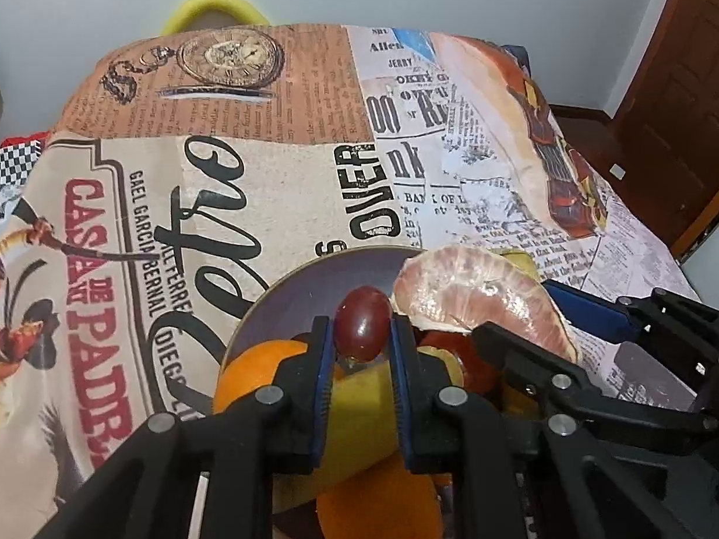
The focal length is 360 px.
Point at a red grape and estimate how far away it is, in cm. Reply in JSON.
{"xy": [363, 331], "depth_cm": 11.3}
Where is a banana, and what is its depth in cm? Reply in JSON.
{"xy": [359, 421], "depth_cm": 11.0}
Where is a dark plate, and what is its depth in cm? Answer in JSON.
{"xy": [284, 292], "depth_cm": 20.5}
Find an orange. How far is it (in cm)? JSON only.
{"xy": [380, 531], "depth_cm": 9.9}
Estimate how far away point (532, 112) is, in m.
0.418
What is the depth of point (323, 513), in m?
0.107
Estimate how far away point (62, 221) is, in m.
0.210
